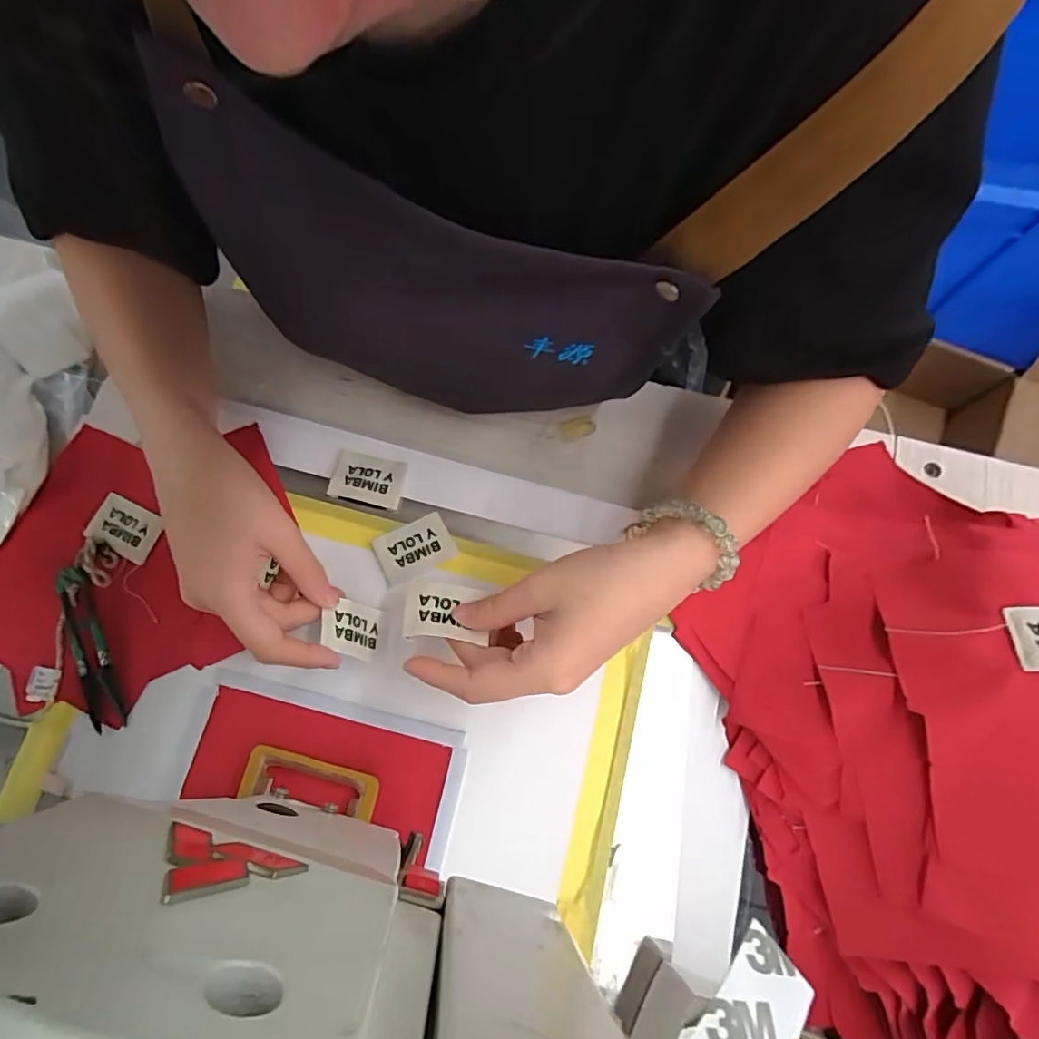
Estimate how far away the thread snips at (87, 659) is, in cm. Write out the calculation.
Opposite edges: (66, 567), (111, 728)
Physical span ~ 10.5 cm
Span in the image = sqrt((111 - 66)**2 + (728 - 567)**2) = 167 px
Focal length ~ 550 px
Depth = focal length * physical span / span in the image = 550 * 10.5 / 167 = 34.6 cm
